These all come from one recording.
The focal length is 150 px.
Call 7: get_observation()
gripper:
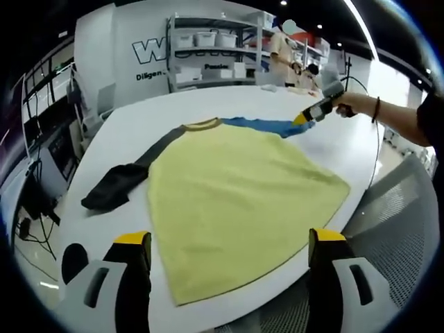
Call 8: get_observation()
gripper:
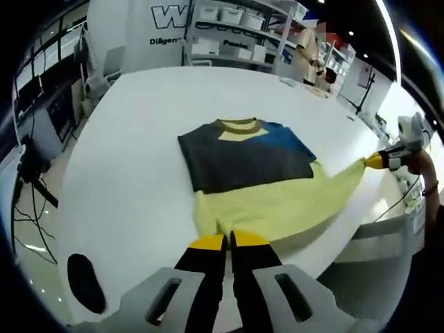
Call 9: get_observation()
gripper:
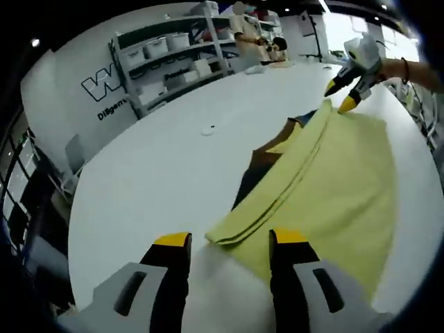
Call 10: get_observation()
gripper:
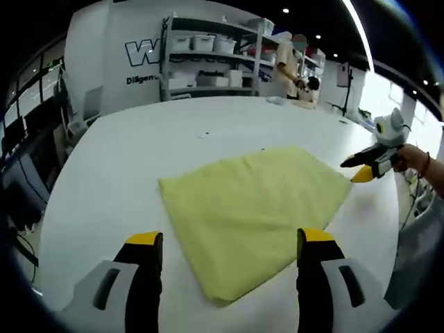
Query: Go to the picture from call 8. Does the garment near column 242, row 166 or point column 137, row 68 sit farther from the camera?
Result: point column 137, row 68
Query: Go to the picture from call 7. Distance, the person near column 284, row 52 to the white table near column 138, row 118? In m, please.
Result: approximately 1.654 metres
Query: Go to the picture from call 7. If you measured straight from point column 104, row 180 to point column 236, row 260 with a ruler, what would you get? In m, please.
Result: approximately 0.281 metres
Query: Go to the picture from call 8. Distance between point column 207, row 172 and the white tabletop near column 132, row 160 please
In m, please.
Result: approximately 0.164 metres
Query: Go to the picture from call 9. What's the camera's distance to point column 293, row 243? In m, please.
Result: approximately 0.079 metres
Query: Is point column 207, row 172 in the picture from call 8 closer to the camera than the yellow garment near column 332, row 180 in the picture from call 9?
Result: nope
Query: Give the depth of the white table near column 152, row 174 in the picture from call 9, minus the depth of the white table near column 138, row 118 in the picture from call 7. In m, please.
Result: -0.297 metres
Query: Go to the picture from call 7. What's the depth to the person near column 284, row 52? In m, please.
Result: approximately 1.200 metres
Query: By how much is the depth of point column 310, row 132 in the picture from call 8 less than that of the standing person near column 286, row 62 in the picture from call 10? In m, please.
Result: 0.708 metres
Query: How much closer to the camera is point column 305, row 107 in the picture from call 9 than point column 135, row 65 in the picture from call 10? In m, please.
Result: 1.262 metres
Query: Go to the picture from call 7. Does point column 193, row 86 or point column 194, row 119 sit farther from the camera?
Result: point column 193, row 86
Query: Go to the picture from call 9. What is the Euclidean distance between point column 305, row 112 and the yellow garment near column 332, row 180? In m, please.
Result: approximately 0.201 metres
